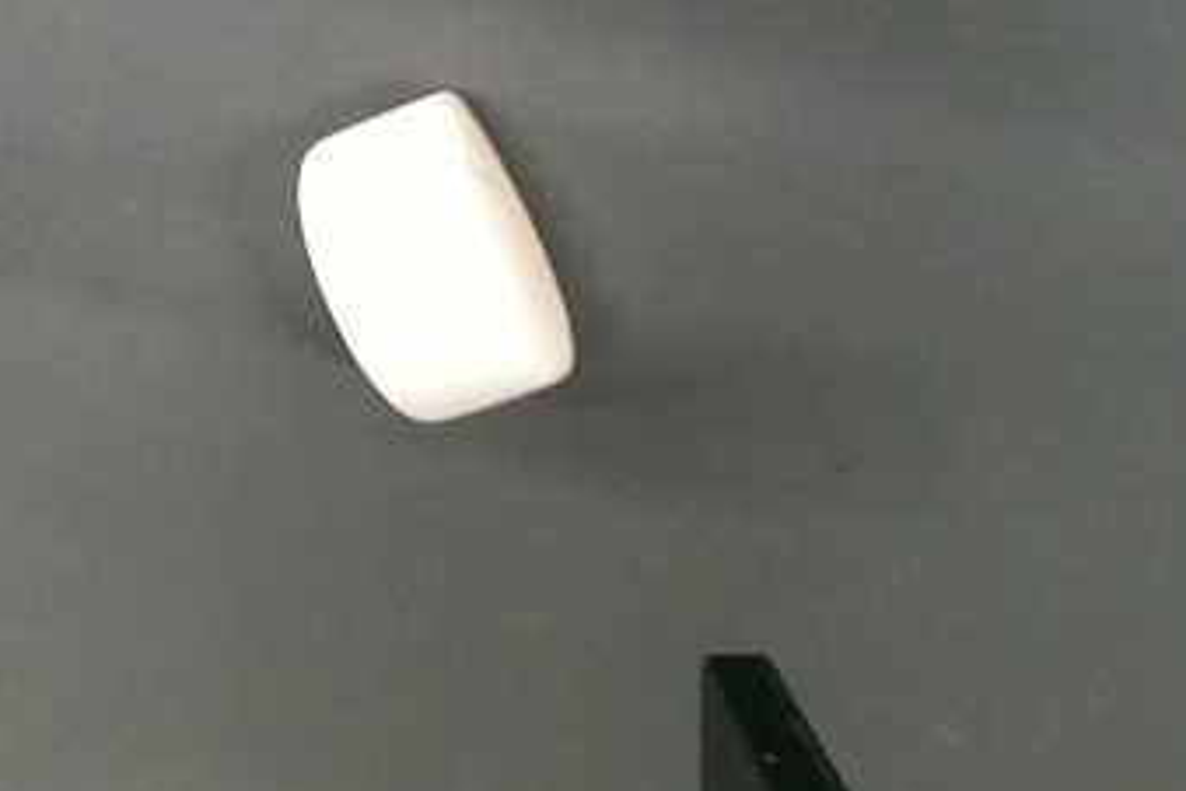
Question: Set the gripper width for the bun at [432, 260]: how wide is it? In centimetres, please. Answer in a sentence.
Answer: The bun at [432, 260] has a width of 4.2 cm.

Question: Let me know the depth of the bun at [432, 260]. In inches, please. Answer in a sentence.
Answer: Seen from the camera, the bun at [432, 260] lies at a depth of 9.9 in.

